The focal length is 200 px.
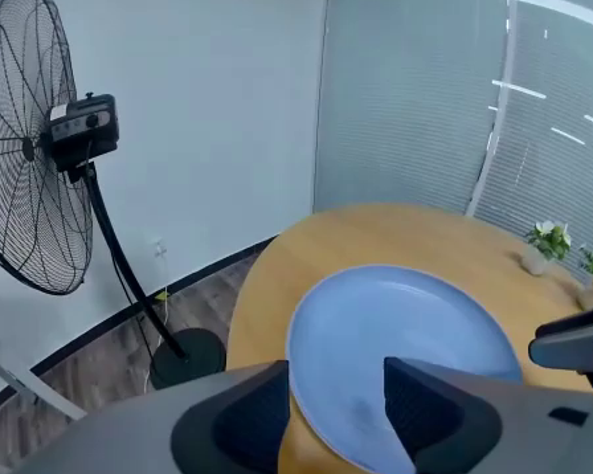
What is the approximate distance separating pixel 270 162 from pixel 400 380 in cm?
138.5

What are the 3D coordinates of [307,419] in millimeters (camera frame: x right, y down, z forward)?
(2, 129, 109)

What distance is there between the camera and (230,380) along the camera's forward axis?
0.203 ft

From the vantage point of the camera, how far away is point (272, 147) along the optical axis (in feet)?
4.186

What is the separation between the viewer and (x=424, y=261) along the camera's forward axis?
0.355 metres

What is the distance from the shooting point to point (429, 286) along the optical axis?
0.774 feet

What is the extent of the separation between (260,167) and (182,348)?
112.0cm

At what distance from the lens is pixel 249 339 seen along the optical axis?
22.0cm

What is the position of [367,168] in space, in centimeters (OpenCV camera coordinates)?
(42.7, -43.7, 118.3)

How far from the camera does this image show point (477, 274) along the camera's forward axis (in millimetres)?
308

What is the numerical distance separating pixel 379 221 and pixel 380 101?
0.903 meters

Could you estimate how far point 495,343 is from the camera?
0.457 ft

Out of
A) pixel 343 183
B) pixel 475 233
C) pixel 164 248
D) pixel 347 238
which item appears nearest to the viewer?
pixel 347 238

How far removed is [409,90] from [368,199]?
2.228 feet

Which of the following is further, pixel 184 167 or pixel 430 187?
pixel 184 167

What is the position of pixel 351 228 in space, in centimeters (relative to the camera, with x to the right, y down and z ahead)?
(13.4, -2.3, 48.3)

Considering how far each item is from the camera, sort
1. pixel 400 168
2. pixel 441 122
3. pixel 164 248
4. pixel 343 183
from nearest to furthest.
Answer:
1. pixel 441 122
2. pixel 400 168
3. pixel 164 248
4. pixel 343 183

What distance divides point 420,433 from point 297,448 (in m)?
0.134

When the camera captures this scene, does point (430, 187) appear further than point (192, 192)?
No

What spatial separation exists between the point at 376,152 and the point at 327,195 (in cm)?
48.5

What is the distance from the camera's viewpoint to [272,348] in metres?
0.207

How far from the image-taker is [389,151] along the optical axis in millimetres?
1043

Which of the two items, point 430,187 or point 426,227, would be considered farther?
point 430,187
